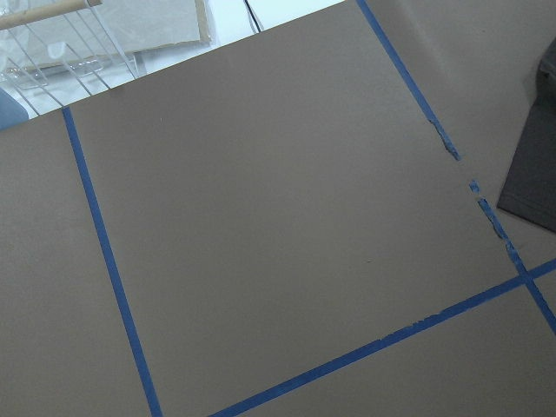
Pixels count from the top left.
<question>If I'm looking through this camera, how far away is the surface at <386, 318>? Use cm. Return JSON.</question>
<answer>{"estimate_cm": 41.8}</answer>
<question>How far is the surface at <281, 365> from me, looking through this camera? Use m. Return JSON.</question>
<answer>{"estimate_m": 0.409}</answer>
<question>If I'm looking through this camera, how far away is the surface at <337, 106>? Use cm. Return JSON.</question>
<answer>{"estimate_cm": 48.8}</answer>
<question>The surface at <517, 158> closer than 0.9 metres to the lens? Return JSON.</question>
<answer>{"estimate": true}</answer>
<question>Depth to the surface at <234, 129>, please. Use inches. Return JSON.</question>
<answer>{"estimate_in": 19.1}</answer>
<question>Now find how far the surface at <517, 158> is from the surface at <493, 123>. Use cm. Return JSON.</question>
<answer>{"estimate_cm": 4.9}</answer>
